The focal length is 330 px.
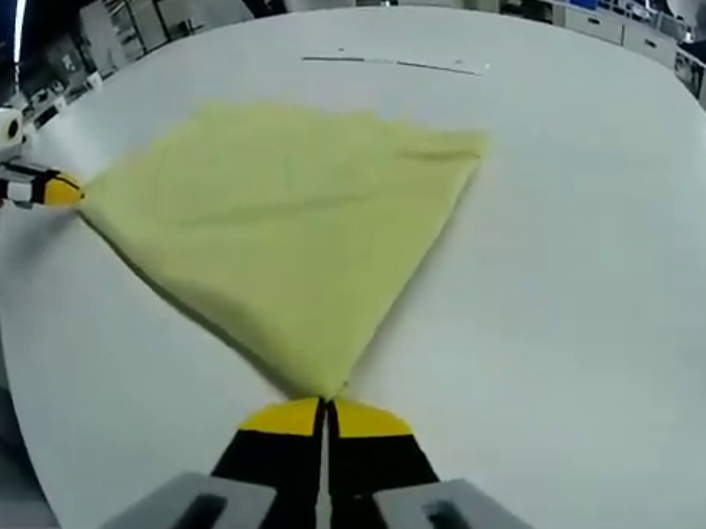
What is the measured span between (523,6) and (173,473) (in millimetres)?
5128

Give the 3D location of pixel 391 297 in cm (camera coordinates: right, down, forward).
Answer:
(1.8, 1.5, 15.2)

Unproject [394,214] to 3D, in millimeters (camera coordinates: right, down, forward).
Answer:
(24, -28, 183)

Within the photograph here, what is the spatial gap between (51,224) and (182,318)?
30.5cm

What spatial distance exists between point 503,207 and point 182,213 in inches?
8.75

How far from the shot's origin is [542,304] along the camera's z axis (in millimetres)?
145

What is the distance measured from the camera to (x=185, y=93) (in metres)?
0.469

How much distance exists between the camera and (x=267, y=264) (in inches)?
6.74

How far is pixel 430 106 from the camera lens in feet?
0.943

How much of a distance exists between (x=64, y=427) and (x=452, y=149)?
323 millimetres

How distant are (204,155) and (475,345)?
27.2 centimetres

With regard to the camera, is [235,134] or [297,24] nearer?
[235,134]

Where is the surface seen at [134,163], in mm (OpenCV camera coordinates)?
(-257, -118, 309)

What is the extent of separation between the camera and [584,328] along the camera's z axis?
132mm

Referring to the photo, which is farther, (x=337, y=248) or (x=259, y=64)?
(x=259, y=64)

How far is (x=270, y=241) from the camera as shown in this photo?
0.182m

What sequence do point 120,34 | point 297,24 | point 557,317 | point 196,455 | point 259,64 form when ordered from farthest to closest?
point 120,34, point 297,24, point 259,64, point 557,317, point 196,455

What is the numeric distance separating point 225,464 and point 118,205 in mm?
285

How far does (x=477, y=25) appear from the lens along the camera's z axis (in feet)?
1.781

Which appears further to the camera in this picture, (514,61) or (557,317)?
(514,61)

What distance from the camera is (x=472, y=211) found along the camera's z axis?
191 mm

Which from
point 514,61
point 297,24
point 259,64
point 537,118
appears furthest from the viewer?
point 297,24

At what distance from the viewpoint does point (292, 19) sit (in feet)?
2.865
